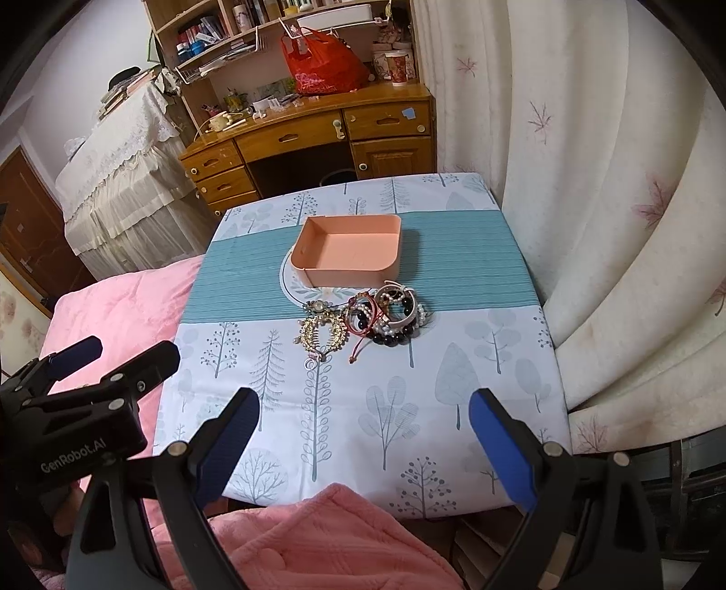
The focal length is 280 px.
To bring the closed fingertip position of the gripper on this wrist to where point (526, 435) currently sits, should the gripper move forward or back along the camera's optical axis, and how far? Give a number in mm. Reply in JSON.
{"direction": "back", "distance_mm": 52}

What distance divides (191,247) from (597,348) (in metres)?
1.753

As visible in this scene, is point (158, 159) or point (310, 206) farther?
point (158, 159)

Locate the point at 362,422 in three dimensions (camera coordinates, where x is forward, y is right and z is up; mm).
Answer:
(336, -2, -142)

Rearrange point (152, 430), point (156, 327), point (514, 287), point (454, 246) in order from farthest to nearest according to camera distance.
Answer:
point (156, 327) > point (152, 430) > point (454, 246) > point (514, 287)

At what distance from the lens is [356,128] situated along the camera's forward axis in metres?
0.932

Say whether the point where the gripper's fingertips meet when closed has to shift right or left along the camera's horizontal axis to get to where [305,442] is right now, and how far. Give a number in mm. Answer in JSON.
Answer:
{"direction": "left", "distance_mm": 79}

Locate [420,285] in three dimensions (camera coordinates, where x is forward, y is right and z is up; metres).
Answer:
(0.428, 0.089, 0.042)

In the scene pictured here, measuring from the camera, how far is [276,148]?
1009mm

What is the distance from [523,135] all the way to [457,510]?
0.525m

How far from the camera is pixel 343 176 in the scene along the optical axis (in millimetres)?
1418

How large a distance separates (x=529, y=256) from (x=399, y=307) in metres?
0.254

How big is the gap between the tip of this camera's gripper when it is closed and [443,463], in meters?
0.238

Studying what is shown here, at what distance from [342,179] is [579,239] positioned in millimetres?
1366

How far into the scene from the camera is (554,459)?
0.063 meters

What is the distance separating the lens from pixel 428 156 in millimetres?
1024

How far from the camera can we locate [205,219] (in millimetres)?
1347

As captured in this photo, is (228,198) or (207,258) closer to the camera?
(207,258)

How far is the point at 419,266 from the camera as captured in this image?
0.449 metres

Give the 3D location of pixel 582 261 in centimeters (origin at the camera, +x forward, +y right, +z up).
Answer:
(25.1, 26.1, 6.0)

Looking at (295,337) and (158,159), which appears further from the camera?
(158,159)

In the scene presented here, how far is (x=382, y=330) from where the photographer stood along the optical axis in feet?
1.287

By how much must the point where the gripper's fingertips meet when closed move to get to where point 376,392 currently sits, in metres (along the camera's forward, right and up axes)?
(0.225, 0.016, -0.069)

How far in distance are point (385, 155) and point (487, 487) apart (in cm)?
117.0

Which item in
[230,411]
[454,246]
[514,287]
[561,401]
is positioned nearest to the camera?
[230,411]

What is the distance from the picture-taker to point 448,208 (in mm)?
514
